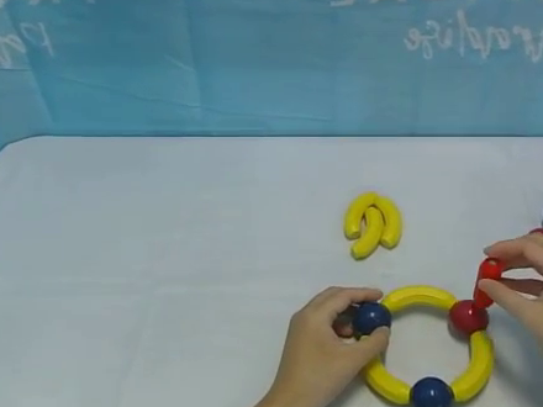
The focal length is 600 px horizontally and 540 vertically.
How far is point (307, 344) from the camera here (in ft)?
1.65

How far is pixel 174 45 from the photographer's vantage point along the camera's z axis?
69.6 cm

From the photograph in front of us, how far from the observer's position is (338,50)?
2.203 ft

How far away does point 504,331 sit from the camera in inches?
21.77

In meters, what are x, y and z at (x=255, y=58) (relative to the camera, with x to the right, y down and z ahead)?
(-0.020, -0.190, 0.697)

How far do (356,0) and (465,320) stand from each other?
375mm

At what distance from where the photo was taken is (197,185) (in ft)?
2.34

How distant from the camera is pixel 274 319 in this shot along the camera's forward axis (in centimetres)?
55.8

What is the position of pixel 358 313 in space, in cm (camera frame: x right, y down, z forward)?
(7.9, 10.9, 56.0)

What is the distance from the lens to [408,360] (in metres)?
0.55

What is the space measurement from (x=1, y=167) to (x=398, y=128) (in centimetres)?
49.7

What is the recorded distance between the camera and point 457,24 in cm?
63.6

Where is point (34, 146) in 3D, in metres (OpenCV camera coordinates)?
(-0.302, -0.085, 0.815)

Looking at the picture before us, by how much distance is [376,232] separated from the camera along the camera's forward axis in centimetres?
63.2
